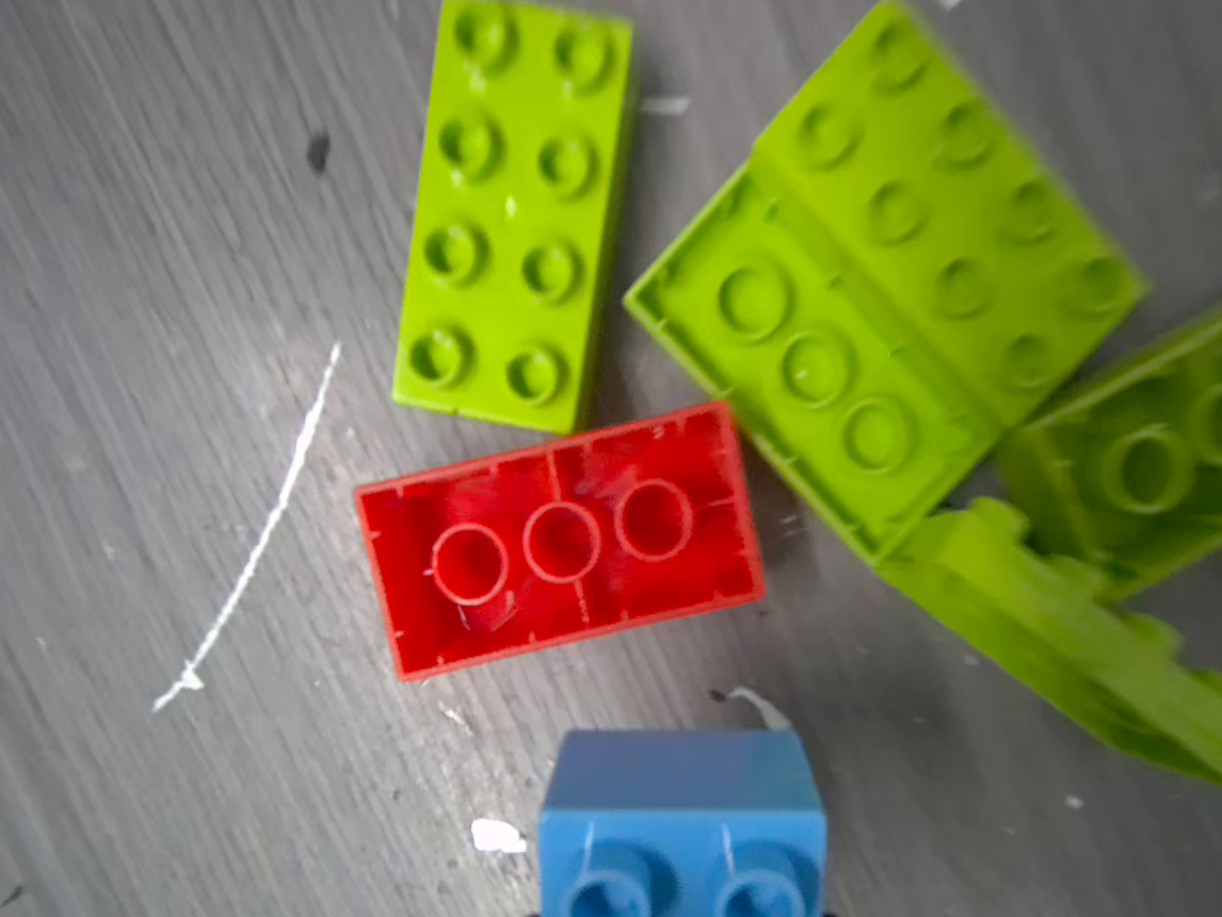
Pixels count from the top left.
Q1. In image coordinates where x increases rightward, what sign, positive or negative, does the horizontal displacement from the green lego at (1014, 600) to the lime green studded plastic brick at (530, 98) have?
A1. Negative.

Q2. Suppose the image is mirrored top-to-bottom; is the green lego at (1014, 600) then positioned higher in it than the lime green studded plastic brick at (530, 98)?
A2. Yes.

